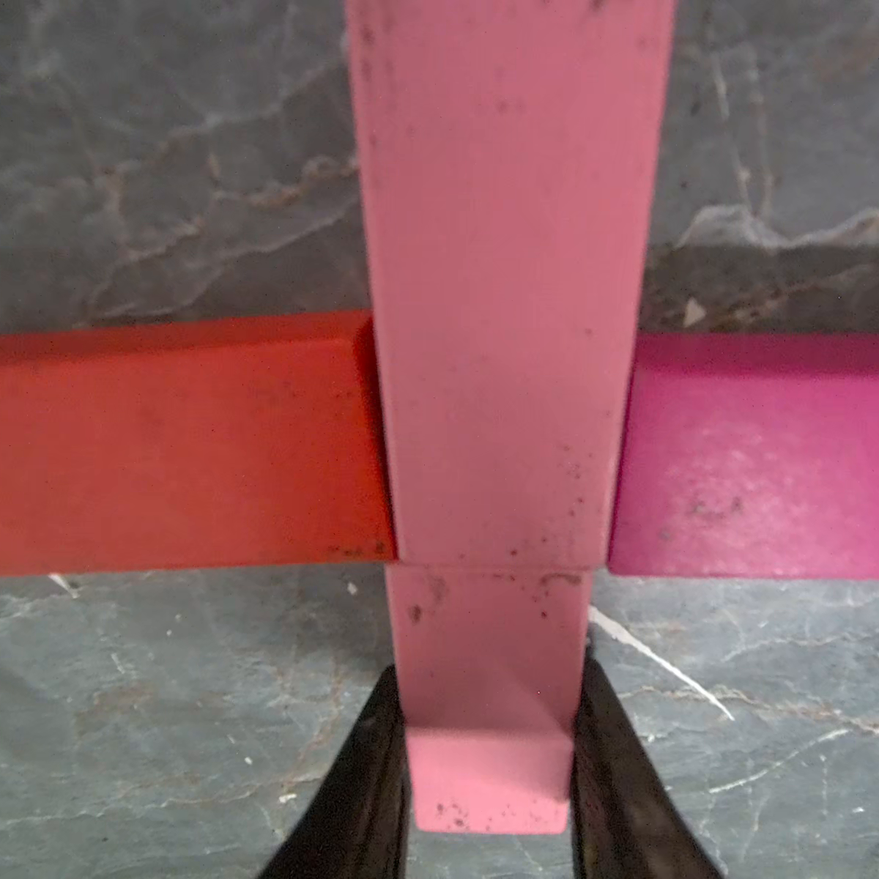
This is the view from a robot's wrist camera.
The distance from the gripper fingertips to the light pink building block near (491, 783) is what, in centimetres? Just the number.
1.4

